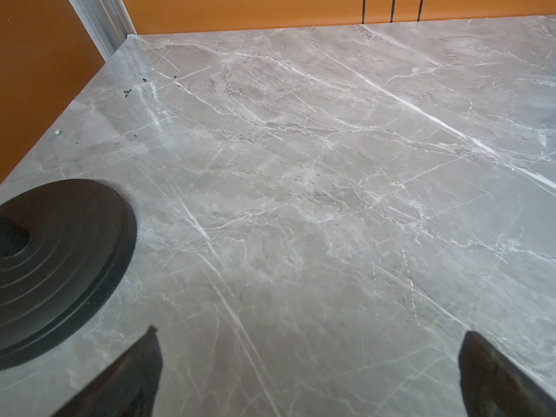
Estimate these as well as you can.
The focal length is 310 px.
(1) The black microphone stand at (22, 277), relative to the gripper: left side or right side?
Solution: left
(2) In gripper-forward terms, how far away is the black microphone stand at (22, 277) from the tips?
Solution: About 6.7 cm, forward only.
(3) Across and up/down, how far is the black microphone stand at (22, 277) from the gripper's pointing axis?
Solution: Shift 16.3 cm left and 3.7 cm down.
